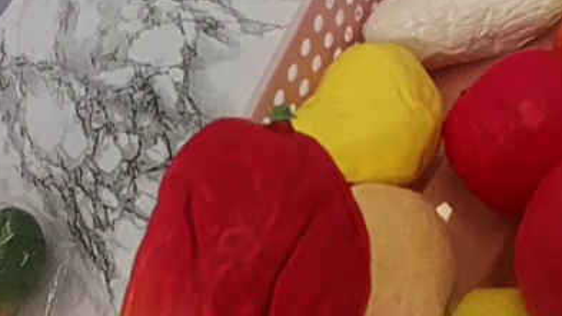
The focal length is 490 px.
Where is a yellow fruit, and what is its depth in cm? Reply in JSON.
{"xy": [373, 113], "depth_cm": 21.2}
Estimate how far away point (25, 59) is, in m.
0.480
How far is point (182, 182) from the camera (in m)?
0.093
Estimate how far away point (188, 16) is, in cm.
39.2
